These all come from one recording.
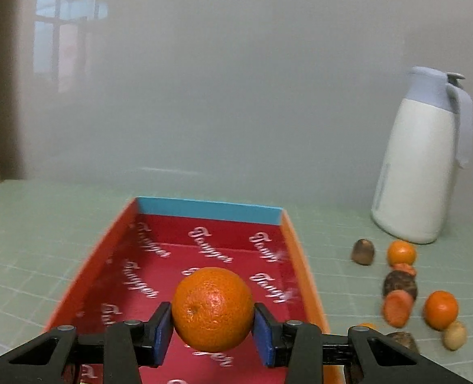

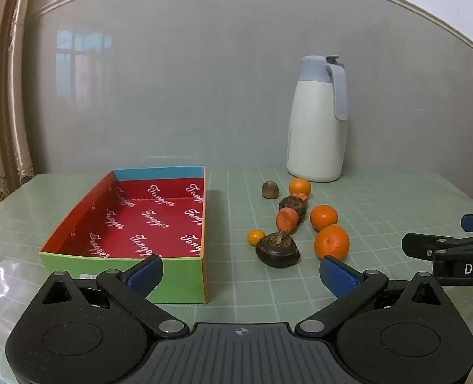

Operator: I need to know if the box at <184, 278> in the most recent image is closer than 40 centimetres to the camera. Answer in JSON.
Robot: {"answer": true}
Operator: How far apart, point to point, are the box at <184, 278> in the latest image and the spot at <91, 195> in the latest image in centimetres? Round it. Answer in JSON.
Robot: {"answer_cm": 21}
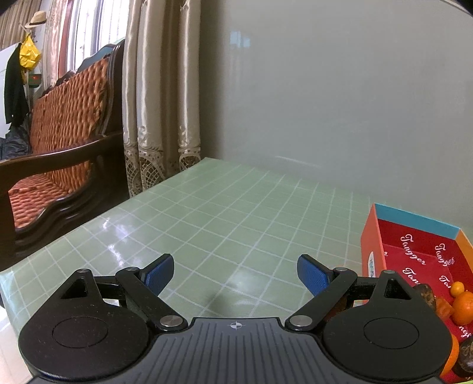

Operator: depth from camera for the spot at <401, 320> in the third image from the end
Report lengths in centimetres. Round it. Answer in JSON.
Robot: {"answer_cm": 24}
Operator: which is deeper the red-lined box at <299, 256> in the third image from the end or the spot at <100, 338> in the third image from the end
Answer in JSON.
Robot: {"answer": "red-lined box at <299, 256> in the third image from the end"}
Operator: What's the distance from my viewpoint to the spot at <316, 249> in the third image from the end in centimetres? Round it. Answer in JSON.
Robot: {"answer_cm": 38}
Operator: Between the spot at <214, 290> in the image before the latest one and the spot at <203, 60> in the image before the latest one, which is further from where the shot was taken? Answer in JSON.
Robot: {"answer": "spot at <203, 60> in the image before the latest one"}
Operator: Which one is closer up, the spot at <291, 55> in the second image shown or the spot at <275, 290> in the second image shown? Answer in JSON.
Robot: {"answer": "spot at <275, 290> in the second image shown"}
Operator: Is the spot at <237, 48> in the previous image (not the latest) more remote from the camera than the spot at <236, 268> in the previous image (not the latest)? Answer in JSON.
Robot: {"answer": true}
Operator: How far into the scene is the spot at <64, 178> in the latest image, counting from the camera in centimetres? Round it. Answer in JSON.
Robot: {"answer_cm": 73}
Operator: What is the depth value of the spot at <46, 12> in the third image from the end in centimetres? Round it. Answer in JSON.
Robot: {"answer_cm": 45}
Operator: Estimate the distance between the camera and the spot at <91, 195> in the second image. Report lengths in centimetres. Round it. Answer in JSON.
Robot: {"answer_cm": 30}
